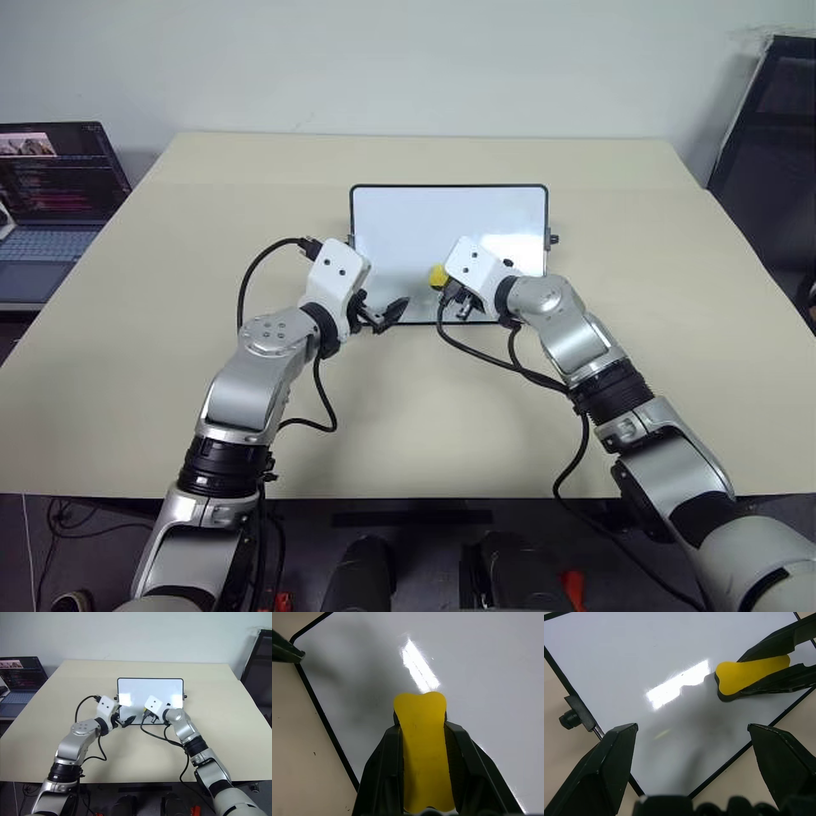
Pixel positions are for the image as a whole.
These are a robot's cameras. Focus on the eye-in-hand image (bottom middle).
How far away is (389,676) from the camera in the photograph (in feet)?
0.44

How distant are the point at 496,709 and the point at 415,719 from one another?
64 mm

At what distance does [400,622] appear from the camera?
137mm

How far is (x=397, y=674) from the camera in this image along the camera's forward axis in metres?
0.13

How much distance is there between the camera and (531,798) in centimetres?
10.7

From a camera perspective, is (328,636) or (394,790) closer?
(394,790)

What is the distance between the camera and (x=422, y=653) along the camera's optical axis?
132 mm

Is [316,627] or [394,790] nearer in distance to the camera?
[394,790]

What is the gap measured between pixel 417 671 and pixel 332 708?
0.07m

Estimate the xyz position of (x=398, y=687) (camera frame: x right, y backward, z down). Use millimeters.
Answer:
(-6, -131, -20)

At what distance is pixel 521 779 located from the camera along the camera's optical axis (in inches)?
4.31

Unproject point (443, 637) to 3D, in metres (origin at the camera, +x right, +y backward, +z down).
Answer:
(0.030, -0.131, -0.060)

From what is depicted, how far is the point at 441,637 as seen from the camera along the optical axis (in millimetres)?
132

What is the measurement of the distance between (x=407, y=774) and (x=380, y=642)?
0.348 feet

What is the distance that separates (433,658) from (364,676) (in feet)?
0.18

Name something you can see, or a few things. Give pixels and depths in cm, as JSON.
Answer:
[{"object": "eraser", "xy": [423, 739], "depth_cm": 9.0}]

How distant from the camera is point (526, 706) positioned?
11.7 centimetres

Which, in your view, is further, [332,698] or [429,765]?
[332,698]
